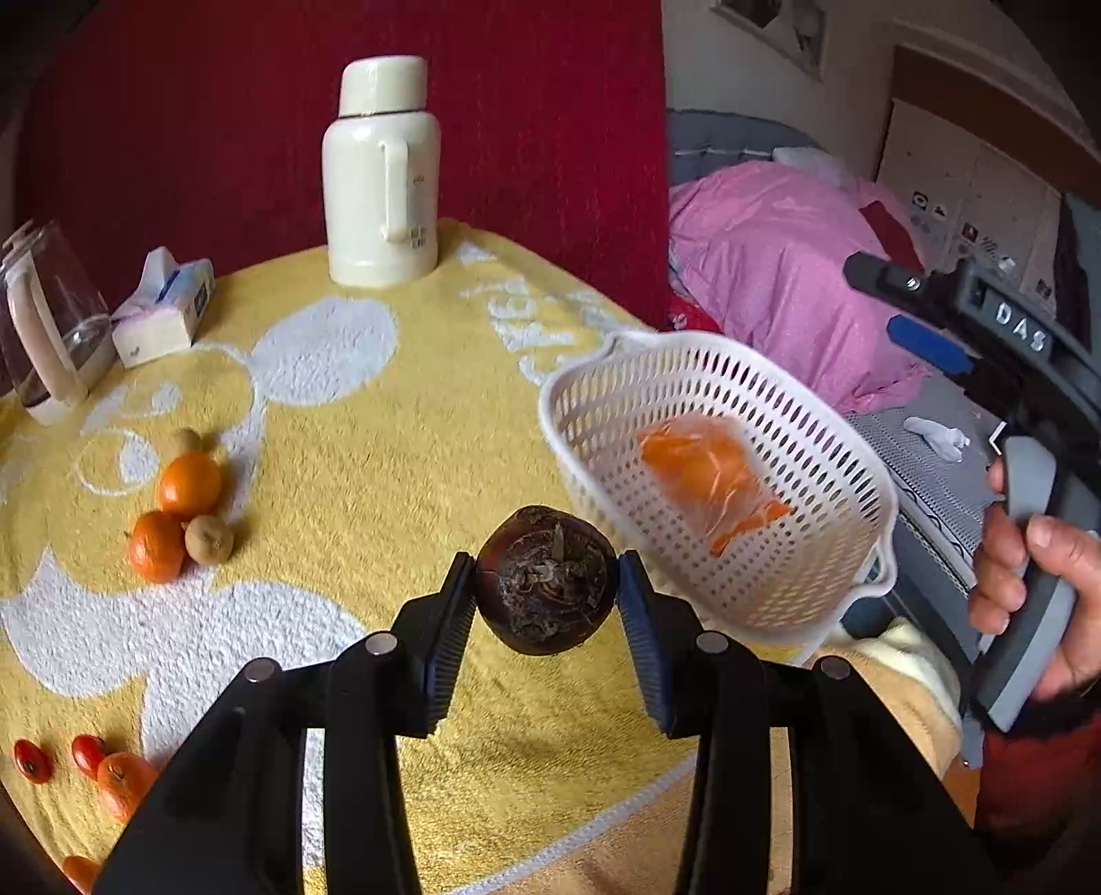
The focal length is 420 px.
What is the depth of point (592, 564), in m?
0.112
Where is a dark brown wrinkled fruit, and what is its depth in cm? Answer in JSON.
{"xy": [548, 573], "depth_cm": 10.7}
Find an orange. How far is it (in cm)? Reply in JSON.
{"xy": [189, 489], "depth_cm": 17.0}
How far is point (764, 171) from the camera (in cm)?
113.2
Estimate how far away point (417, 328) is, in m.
0.331
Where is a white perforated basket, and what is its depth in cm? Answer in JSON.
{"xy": [785, 582], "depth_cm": 19.3}
